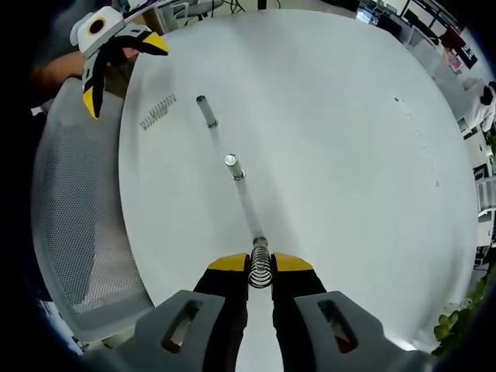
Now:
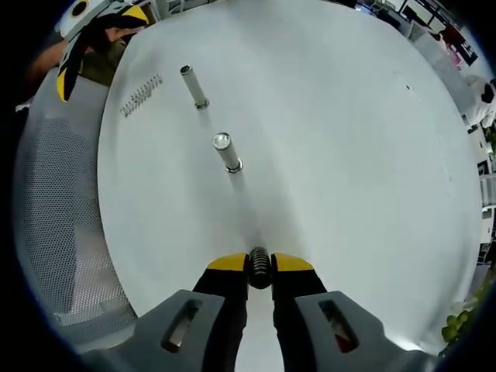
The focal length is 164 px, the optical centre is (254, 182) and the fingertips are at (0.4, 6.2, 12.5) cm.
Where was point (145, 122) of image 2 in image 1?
[163, 136]
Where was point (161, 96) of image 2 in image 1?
[176, 114]
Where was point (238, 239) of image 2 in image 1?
[243, 238]
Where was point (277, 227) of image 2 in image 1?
[277, 229]
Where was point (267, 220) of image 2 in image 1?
[268, 222]
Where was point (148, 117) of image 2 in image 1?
[166, 132]
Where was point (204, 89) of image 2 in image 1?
[214, 111]
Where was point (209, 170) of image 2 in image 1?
[218, 180]
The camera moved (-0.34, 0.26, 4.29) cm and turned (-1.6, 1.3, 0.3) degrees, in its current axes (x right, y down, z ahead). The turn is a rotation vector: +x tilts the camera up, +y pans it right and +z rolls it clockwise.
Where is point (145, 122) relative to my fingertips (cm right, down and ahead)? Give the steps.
Match in image 1: (163, 136)
Lens distortion: too large to triangulate
Depth by eye ≈ 16.5 cm
Right of the camera ≈ -14.0 cm
Down from the camera ≈ -7.7 cm
From the fingertips = (right, down, depth) − fingertips = (-14.0, -7.7, 16.5) − (0.4, 6.2, 12.5) = (-14.4, -13.9, 4.0) cm
If I closed now, would that point be between the fingertips? no
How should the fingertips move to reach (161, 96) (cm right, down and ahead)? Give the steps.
Match in image 1: (176, 114)
Lens distortion: too large to triangulate
Depth by eye ≈ 17.3 cm
Right of the camera ≈ -12.5 cm
Down from the camera ≈ -11.6 cm
From the fingertips = (right, down, depth) − fingertips = (-12.5, -11.6, 17.3) − (0.4, 6.2, 12.5) = (-12.9, -17.8, 4.8) cm
If I closed now, would that point be between the fingertips? no
